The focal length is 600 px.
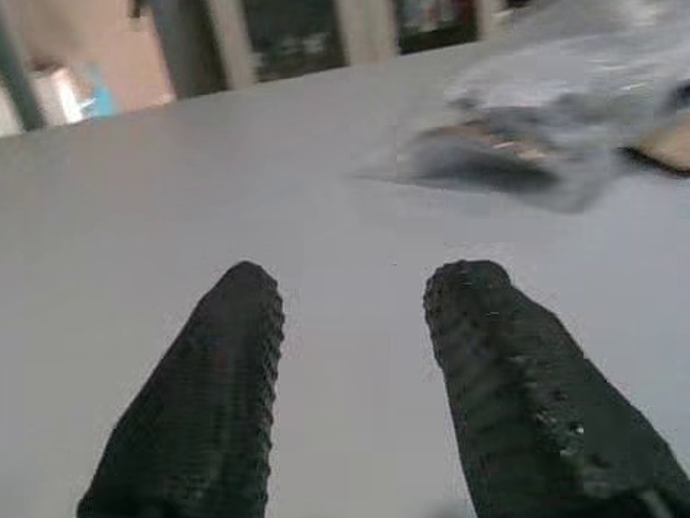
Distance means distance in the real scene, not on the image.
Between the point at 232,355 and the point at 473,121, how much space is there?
0.931 feet

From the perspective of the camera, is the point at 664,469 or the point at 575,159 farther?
the point at 575,159

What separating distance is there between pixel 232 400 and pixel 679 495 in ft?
0.150

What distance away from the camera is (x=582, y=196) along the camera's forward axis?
0.298 meters

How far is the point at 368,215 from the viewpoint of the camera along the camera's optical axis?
322 millimetres

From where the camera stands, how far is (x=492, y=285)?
0.085 metres

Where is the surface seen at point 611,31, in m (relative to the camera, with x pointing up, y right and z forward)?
(0.139, 0.162, 0.366)

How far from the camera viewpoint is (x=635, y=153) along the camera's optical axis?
1.080ft

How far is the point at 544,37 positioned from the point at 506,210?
0.578 feet

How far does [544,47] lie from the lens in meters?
0.330

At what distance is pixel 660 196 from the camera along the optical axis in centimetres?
28.5

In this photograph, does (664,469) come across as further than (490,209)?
No

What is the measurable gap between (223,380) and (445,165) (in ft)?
0.976

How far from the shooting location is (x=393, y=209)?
0.324 meters

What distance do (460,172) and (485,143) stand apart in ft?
0.100

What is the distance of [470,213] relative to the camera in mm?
302

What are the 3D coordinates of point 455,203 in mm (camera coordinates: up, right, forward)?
(29, 58, 315)

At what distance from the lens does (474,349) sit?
0.253ft

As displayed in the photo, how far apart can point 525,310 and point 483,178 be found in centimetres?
26.7

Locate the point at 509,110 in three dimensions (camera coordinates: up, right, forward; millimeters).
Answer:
(79, 87, 319)

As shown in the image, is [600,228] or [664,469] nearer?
[664,469]
